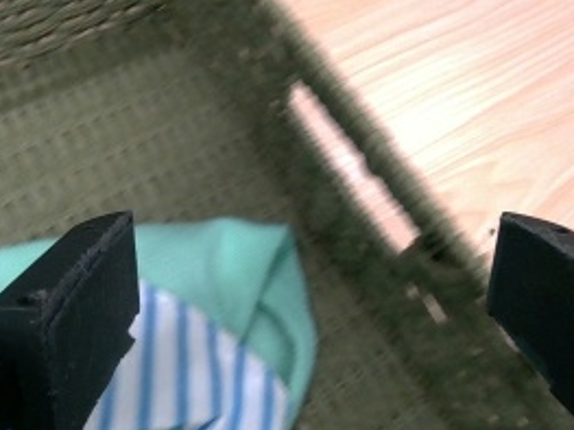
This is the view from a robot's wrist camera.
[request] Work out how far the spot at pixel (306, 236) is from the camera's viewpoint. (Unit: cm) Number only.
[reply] 26.0
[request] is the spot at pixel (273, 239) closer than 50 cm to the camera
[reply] Yes
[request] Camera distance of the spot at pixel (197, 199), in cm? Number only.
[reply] 26.3
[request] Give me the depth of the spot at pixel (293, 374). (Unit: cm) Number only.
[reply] 22.5
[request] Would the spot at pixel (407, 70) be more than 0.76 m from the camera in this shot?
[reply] No
